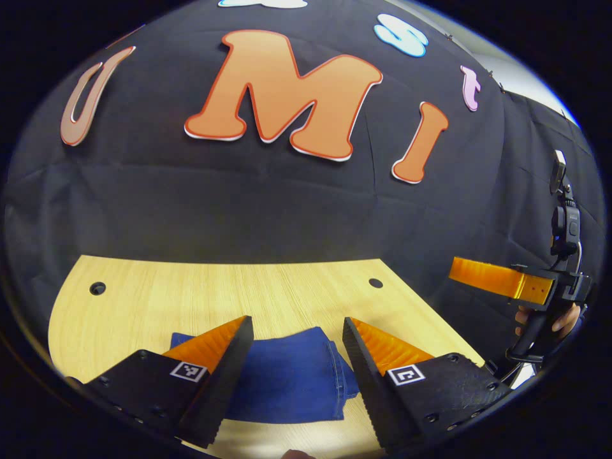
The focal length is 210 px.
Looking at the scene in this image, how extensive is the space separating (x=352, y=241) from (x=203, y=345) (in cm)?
65.8

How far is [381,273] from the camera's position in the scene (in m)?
0.772

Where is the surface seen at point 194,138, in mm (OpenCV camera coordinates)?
(-221, -210, 328)

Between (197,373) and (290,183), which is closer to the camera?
(197,373)

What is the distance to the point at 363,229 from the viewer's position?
677 millimetres

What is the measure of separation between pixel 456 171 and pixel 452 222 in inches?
12.81

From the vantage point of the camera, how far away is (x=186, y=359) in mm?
71

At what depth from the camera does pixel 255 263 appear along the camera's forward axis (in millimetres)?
633

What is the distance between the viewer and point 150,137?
0.926ft

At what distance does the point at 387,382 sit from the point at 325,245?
61.9 centimetres

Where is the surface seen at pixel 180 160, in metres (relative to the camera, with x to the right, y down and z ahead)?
(-0.260, -0.166, 0.347)

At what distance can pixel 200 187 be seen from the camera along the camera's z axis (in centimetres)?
40.5

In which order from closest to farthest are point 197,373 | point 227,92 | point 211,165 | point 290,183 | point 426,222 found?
point 197,373 < point 227,92 < point 211,165 < point 290,183 < point 426,222

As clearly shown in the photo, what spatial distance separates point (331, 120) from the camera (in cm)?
38.5

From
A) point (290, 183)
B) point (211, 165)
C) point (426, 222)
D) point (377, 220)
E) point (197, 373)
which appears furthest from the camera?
point (426, 222)

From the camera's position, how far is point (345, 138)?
0.424 meters

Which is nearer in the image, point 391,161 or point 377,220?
point 391,161

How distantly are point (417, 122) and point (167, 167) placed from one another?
2.120 feet

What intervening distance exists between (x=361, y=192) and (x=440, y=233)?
1.966 feet

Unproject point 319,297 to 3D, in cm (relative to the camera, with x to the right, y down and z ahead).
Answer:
(3.9, 22.8, 57.3)

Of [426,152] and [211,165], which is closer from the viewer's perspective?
[211,165]

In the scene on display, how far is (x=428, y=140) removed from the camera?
0.490m

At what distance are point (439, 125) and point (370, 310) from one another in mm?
693
